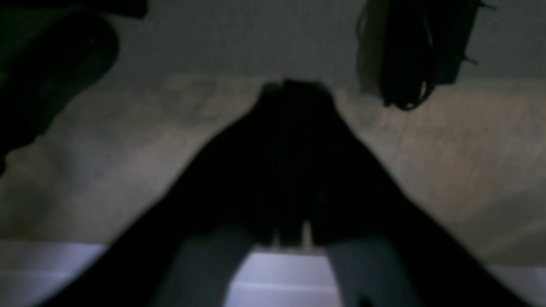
Need the farther of point (x=293, y=294) and point (x=482, y=183) from the camera.
Answer: Of the pair point (x=293, y=294) and point (x=482, y=183), the one farther out is point (x=293, y=294).
Point (x=532, y=209) is further than point (x=529, y=128) by how much (mm)?
Answer: The depth of point (x=532, y=209) exceeds that of point (x=529, y=128) by 165 millimetres.
Point (x=500, y=170) — depth (mm)?
Answer: The camera is separated from point (x=500, y=170) by 857 millimetres.
Please report the distance between the lens and point (x=158, y=106). (Unit: mm)
Answer: Relative to the camera, point (x=158, y=106) sits at a depth of 790 millimetres.
What depth does the camera see point (x=202, y=68) at (mm)?
Answer: The distance from the camera to point (x=202, y=68) comes out to 716 millimetres.
Could you tell me how far apart point (x=500, y=170) and point (x=529, y=128) really are (mm)?
Answer: The direct distance between point (x=500, y=170) and point (x=529, y=128) works out to 121 millimetres.
